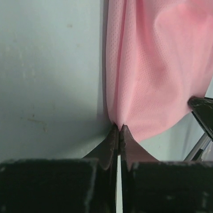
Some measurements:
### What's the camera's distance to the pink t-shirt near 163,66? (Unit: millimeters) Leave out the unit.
150

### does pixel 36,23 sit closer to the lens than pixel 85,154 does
Yes.

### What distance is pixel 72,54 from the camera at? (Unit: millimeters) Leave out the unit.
101

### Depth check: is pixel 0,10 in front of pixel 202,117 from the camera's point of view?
Yes.

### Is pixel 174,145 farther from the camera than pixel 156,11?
Yes.

